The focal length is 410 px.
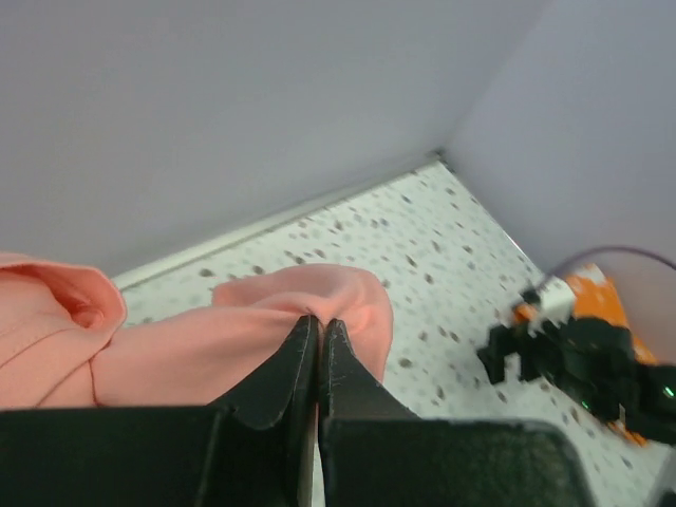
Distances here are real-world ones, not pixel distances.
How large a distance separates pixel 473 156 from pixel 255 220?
1.786 feet

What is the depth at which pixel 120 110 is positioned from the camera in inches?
14.59

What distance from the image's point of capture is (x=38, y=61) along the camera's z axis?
0.977 ft

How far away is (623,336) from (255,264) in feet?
1.622

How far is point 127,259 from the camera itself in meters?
0.554

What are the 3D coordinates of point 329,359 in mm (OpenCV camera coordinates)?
(-4, 25, 101)

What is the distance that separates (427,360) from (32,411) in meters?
0.666

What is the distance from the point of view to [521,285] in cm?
82.5

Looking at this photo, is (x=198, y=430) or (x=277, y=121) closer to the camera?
(x=198, y=430)

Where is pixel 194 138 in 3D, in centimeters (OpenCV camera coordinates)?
(-16.6, -13.1, 45.4)

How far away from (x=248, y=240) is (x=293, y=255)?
7.5 cm

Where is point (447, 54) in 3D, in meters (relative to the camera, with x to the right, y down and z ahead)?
(0.160, -0.316, 0.639)

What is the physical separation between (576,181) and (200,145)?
2.287ft

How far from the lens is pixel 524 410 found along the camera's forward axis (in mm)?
673

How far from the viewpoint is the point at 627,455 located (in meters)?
0.696

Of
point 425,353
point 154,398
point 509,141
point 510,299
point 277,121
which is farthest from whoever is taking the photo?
point 509,141

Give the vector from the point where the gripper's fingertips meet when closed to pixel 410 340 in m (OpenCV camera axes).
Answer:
(0.115, 0.112, 0.521)

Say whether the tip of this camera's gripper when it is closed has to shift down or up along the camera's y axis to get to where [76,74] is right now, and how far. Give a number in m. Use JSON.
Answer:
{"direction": "up", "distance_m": 0.168}

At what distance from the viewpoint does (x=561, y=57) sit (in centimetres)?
73.6

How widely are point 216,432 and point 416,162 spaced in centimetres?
92.5

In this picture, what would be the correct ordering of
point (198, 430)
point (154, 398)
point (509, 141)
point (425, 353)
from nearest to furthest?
point (198, 430) < point (154, 398) < point (425, 353) < point (509, 141)

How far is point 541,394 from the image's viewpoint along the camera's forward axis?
0.702 meters

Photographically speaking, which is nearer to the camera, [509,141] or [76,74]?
[76,74]

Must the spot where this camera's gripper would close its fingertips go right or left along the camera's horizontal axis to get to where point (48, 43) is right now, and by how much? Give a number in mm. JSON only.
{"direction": "left", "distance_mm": 204}

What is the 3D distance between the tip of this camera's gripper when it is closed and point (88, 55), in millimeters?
311

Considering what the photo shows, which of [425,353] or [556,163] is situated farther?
[556,163]

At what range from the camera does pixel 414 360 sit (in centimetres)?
65.3
